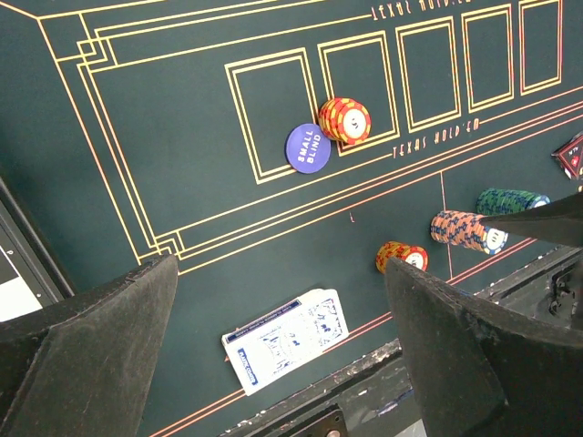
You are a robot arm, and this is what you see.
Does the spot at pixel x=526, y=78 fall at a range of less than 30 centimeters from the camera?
No

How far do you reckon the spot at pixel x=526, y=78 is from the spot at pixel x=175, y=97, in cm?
43.1 centimeters

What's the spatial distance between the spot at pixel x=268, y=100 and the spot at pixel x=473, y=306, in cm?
27.4 centimeters

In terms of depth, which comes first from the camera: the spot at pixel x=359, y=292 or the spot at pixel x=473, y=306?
The spot at pixel x=473, y=306

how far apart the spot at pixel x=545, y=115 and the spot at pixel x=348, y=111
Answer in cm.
32.4 centimeters

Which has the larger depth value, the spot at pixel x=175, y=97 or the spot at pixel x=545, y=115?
The spot at pixel x=545, y=115

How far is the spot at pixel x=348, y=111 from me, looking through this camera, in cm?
33.7 centimeters

